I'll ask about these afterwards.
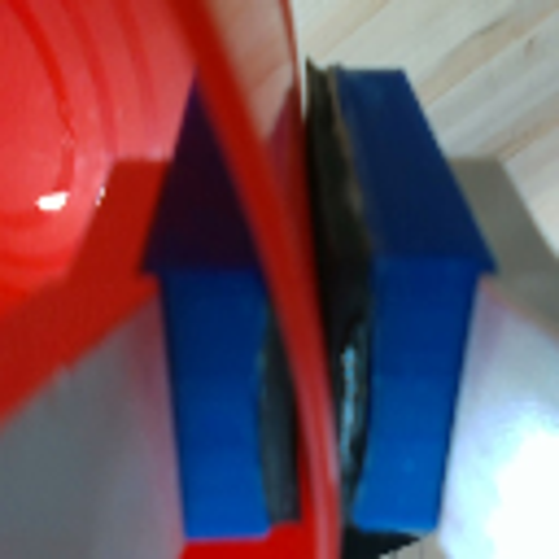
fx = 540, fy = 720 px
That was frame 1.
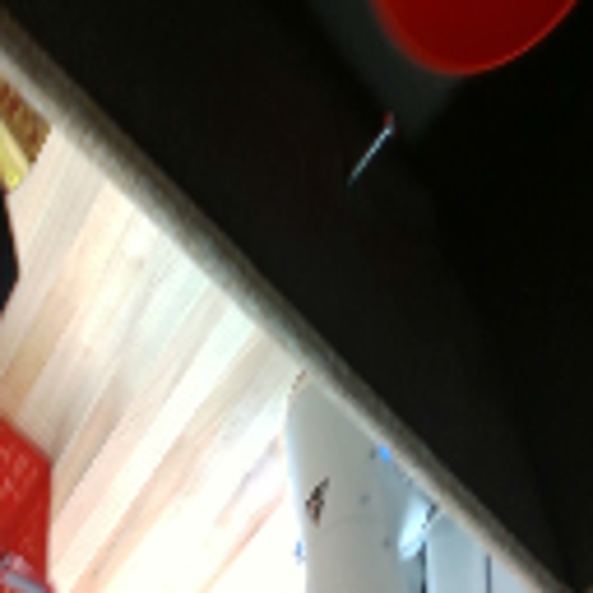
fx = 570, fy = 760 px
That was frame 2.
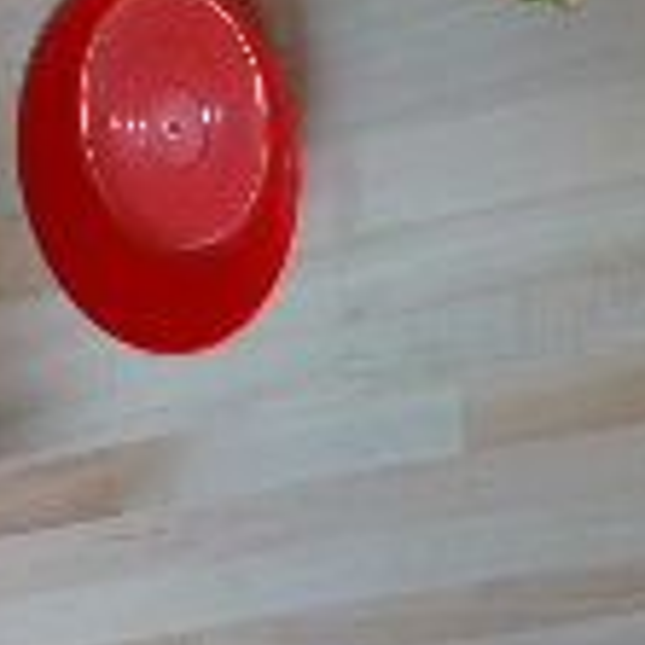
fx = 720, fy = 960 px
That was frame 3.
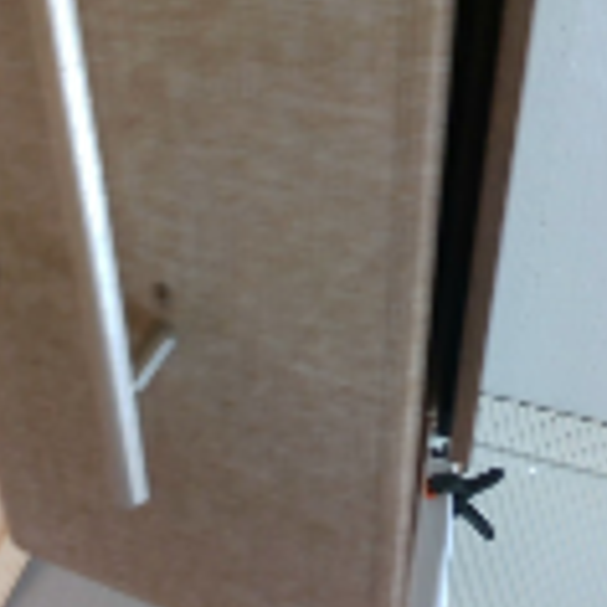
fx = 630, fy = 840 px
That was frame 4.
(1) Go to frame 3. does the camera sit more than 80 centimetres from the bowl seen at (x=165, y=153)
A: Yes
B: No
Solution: B
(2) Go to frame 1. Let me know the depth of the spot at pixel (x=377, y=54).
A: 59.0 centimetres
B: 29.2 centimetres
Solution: A
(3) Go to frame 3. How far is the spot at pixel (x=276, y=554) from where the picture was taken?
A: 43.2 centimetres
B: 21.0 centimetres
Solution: A
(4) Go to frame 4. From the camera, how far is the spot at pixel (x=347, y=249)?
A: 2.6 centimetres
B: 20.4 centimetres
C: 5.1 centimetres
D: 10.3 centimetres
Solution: B
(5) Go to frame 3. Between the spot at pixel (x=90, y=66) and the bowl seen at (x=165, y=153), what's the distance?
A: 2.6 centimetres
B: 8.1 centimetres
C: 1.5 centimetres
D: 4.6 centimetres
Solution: D
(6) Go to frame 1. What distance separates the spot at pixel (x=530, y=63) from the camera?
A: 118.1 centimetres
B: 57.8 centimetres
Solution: B
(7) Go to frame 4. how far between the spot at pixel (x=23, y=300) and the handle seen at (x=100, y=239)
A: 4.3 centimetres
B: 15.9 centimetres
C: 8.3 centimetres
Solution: C
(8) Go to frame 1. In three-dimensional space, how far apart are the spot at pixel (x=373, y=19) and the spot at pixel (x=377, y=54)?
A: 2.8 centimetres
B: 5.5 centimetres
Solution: A
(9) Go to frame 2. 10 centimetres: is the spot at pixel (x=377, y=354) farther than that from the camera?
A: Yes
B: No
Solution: A
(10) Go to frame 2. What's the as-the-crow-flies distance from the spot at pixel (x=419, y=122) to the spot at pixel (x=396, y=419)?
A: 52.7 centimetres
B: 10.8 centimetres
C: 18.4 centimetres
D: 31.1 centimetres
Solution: C
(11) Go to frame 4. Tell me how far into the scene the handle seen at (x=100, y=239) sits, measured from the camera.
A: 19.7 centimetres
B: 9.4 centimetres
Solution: A
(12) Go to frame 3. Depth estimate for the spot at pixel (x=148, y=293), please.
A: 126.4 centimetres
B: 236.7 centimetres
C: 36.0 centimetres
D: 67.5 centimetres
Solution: C
